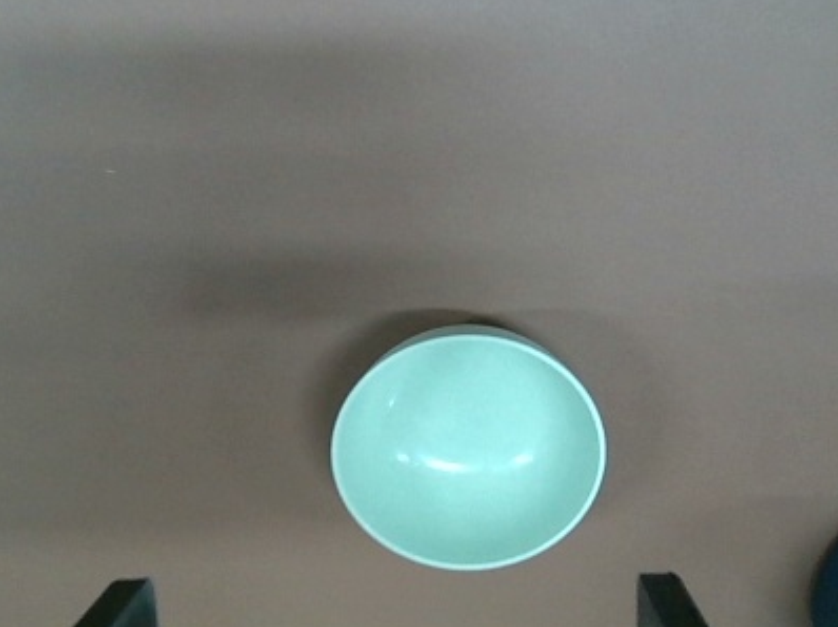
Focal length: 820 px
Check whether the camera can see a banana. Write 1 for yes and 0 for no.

0

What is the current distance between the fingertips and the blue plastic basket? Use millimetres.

I can't answer that: there isn't a blue plastic basket in the photo.

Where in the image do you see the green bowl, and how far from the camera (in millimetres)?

(470, 451), 444 millimeters

